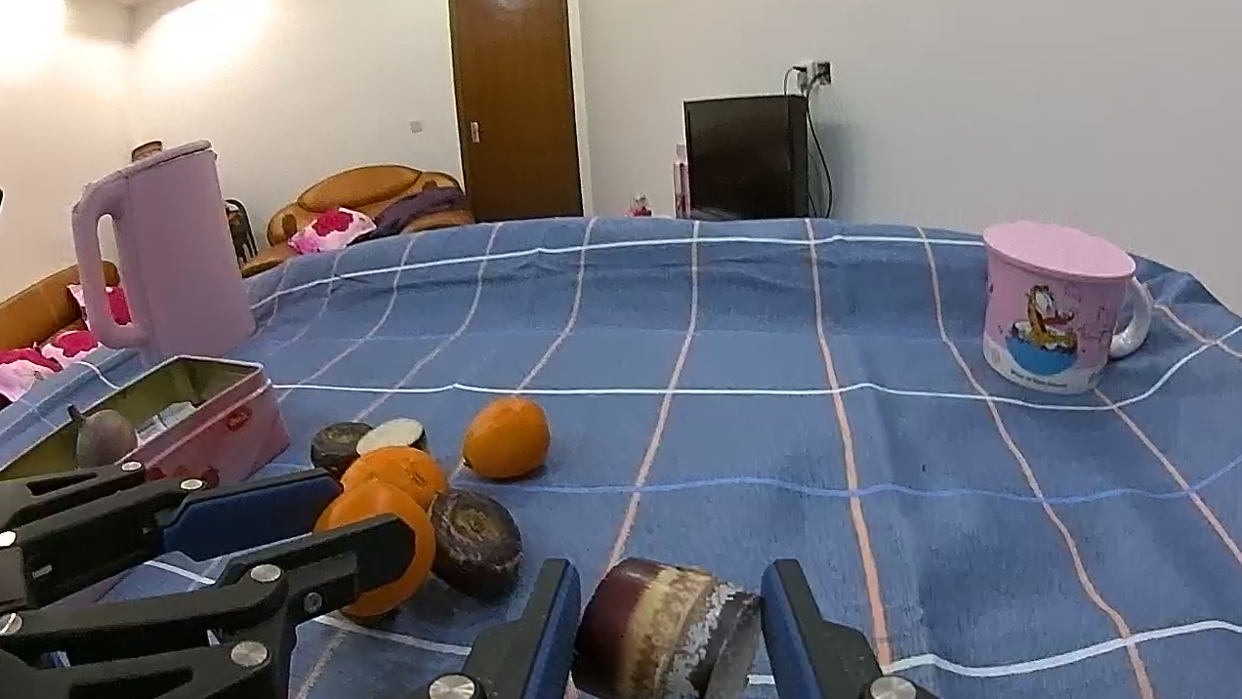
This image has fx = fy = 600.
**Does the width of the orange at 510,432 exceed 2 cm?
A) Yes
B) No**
A

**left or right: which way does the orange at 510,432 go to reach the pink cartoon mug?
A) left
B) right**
B

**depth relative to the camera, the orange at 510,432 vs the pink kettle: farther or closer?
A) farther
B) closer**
B

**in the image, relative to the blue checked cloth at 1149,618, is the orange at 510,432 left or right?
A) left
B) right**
A

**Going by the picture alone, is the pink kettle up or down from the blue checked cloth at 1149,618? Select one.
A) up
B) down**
A

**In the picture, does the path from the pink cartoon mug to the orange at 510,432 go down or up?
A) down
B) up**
A

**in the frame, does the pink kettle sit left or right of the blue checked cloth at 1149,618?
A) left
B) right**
A

